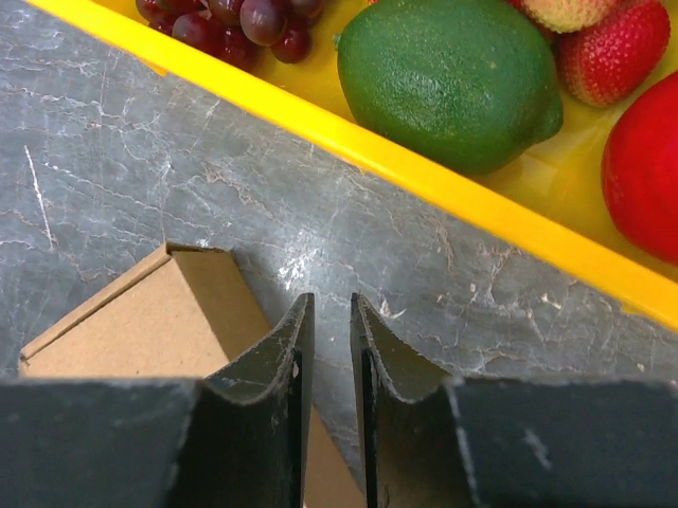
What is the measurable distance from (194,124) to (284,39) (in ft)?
0.237

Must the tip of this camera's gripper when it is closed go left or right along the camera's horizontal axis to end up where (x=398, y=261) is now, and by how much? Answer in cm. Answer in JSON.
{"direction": "right", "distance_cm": 3.2}

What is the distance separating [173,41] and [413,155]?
0.344 feet

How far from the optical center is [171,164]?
9.05 inches

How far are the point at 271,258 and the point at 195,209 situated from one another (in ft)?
0.172

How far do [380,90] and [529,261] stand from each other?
0.102 m

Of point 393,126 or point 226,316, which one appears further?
point 226,316

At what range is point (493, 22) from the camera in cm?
13.5

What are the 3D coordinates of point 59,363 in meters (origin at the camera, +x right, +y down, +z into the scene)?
(-0.122, 0.048, 0.180)

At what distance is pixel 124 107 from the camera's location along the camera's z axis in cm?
23.8

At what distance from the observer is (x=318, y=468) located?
0.598ft

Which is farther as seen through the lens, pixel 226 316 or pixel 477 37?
pixel 226 316

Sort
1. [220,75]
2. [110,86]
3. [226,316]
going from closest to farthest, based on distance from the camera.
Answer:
[220,75]
[226,316]
[110,86]

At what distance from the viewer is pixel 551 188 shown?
183 millimetres

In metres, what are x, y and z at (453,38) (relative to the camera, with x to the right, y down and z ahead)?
(0.039, -0.071, 0.136)

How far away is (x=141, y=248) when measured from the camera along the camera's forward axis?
23.2 cm

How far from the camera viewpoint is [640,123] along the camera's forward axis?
13.8 centimetres

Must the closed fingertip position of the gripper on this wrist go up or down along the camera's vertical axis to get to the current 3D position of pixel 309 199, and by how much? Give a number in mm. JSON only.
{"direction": "up", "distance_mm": 46}

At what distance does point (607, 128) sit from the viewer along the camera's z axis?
0.178 m

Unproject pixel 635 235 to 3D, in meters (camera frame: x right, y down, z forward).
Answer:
(0.106, -0.007, 0.146)

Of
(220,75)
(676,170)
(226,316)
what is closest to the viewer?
(676,170)

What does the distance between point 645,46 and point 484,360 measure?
13.7 centimetres

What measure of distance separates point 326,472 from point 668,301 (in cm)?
14.8

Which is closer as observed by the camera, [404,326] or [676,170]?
[676,170]

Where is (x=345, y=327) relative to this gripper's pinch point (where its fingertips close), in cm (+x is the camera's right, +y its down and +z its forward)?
(0.7, 1.8, 5.5)

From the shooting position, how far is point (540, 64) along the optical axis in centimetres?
13.6

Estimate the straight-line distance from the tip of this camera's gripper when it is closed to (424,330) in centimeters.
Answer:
6.6
